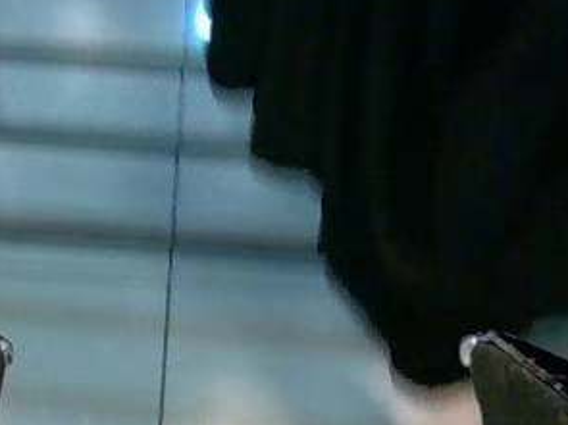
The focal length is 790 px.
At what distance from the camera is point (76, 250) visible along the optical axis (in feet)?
2.697

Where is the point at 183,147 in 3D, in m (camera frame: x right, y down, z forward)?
(-0.115, -0.074, 0.890)

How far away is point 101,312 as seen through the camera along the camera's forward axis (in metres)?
0.796

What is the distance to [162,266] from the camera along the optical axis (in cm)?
82.6

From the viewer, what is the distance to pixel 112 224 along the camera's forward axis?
83.7 cm

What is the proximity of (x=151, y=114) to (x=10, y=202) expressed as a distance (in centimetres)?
19.1

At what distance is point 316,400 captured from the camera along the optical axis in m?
0.785

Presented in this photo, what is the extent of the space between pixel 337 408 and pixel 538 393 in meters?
0.709

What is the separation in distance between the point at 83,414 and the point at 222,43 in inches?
15.58

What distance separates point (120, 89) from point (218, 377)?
36.3 centimetres

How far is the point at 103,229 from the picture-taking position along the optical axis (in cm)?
83.3

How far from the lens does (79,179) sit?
2.826 feet

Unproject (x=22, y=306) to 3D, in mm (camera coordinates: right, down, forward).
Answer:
(-273, 98, 789)

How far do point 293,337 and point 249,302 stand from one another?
0.058 meters

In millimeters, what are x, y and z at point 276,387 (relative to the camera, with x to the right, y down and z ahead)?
(-9, 176, 786)

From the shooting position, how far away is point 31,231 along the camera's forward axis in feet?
2.706

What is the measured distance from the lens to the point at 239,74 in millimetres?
585

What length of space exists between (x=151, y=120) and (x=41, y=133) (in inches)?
4.99
